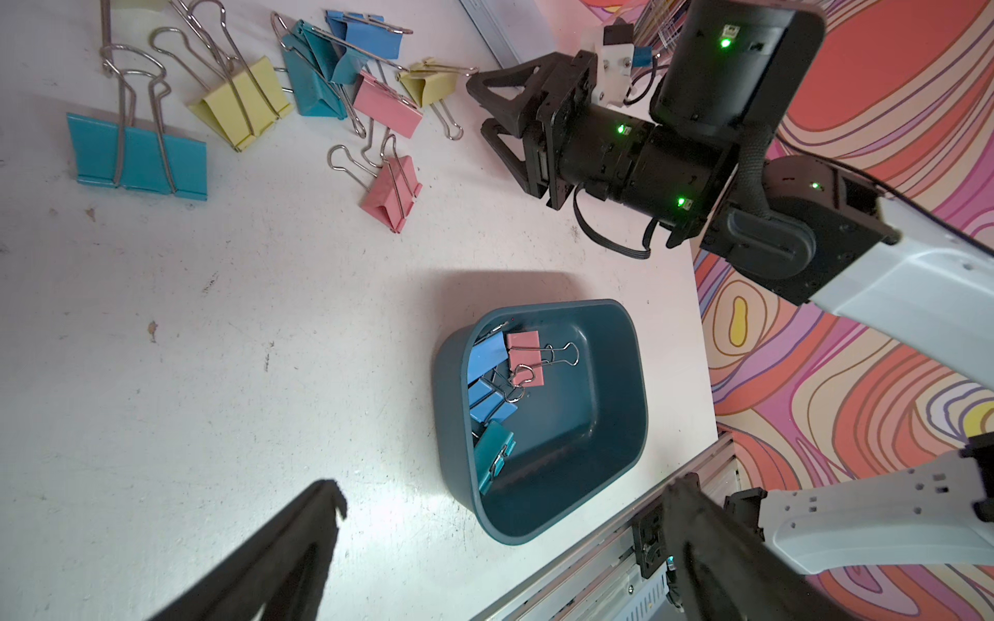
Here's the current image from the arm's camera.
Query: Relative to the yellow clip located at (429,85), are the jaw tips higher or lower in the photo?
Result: lower
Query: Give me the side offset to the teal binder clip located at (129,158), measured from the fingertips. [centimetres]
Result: left: 19.4 cm
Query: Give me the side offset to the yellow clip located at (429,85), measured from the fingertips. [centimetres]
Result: left: 6.1 cm
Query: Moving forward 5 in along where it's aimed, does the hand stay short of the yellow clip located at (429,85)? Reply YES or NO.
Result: YES
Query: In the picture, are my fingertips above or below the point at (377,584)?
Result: above
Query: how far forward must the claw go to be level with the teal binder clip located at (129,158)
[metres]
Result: 0.133 m
